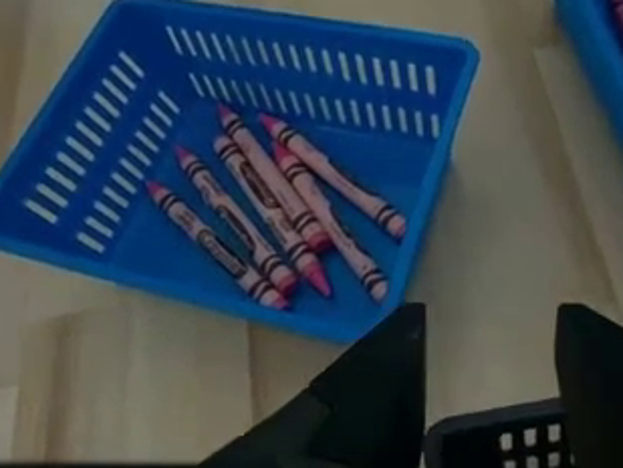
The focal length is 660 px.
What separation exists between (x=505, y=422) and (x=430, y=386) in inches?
2.44

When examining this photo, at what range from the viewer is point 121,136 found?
28.9 cm

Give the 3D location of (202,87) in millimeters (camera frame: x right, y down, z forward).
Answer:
(-47, -65, 304)

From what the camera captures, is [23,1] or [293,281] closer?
[293,281]

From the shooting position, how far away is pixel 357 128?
11.04 inches

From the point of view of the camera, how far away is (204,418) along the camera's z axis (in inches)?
9.87

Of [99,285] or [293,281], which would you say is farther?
[99,285]

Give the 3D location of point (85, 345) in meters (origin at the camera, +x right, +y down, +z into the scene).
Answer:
(-0.087, 0.044, 0.279)

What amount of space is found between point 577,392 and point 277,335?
0.579 ft

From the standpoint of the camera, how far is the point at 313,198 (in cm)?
26.7

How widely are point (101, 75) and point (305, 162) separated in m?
0.085

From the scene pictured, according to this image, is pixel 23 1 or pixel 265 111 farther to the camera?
pixel 23 1

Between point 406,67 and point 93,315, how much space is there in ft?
0.524

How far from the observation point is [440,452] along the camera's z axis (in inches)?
6.62

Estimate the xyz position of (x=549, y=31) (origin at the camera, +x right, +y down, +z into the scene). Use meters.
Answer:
(0.108, -0.093, 0.283)

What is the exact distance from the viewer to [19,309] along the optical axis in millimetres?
297

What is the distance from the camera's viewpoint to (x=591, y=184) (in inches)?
9.63

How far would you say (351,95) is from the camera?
10.43 inches

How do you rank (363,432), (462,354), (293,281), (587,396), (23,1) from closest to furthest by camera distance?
(363,432)
(587,396)
(462,354)
(293,281)
(23,1)

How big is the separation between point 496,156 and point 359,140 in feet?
0.194

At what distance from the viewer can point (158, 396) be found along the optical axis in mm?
261

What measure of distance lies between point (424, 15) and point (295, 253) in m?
0.136

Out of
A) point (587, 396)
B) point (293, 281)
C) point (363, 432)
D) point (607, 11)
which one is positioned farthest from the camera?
point (607, 11)
